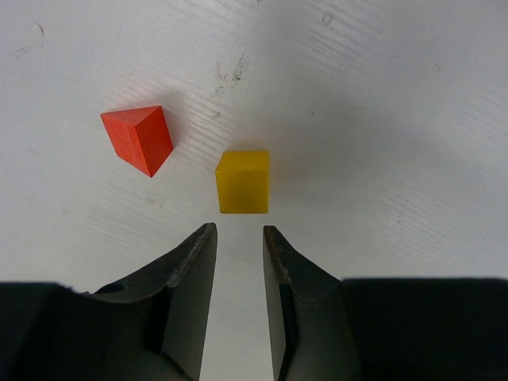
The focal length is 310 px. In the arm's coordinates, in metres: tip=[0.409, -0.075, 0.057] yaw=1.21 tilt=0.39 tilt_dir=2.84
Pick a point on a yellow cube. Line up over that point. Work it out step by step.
Yellow cube: at (243, 182)
Where the gripper would land: (243, 195)
Gap right in the image ≈ 0.002 m
Gap up in the image ≈ 0.022 m
Image right, in the arm's axes = (cos(yaw), sin(yaw)) = (cos(1.21), sin(1.21)) = (0.353, 0.936)
Image up, in the arm's axes = (-sin(yaw), cos(yaw)) = (-0.936, 0.353)
Move = gap right × image right + gap up × image up = 0.002 × (0.353, 0.936) + 0.022 × (-0.936, 0.353) = (-0.020, 0.010) m
Target = tip + move = (0.409, -0.075) + (-0.020, 0.010) = (0.389, -0.065) m
Distance to move = √((-0.020)² + 0.010²) = 0.022 m
Already lined up (within 0.02 m)? 0.022 ≥ 0.02, so no
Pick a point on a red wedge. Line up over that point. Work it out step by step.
Red wedge: at (139, 139)
Where the gripper would land: (243, 195)
Gap right in the image ≈ -0.042 m
Gap up in the image ≈ 0.044 m
Image right, in the arm's axes = (cos(yaw), sin(yaw)) = (cos(1.21), sin(1.21)) = (0.353, 0.936)
Image up, in the arm's axes = (-sin(yaw), cos(yaw)) = (-0.936, 0.353)
Move = gap right × image right + gap up × image up = -0.042 × (0.353, 0.936) + 0.044 × (-0.936, 0.353) = (-0.056, -0.024) m
Target = tip + move = (0.409, -0.075) + (-0.056, -0.024) = (0.353, -0.099) m
Distance to move = √((-0.056)² + (-0.024)²) = 0.061 m
Already lined up (within 0.02 m)? 0.061 ≥ 0.02, so no
